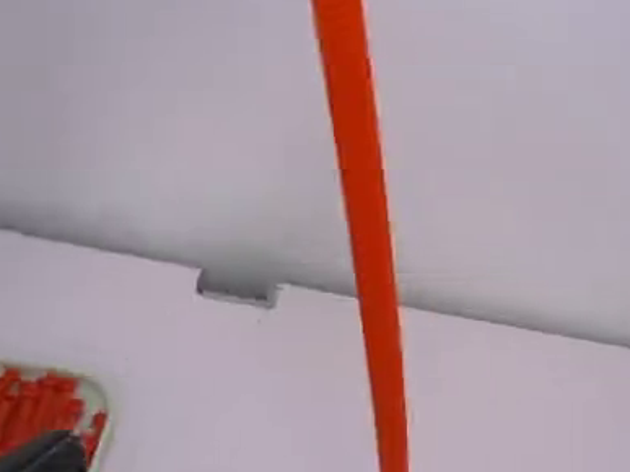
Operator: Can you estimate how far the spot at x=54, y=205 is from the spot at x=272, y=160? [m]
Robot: 0.188 m
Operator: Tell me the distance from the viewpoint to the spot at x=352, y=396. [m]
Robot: 0.491 m
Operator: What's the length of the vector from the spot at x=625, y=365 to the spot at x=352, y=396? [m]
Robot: 0.281 m
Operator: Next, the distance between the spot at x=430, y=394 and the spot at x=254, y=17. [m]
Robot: 0.314 m
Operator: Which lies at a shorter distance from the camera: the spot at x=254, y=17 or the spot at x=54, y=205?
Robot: the spot at x=254, y=17
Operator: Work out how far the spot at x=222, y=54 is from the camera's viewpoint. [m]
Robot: 0.455 m
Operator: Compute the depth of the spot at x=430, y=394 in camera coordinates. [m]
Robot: 0.508 m
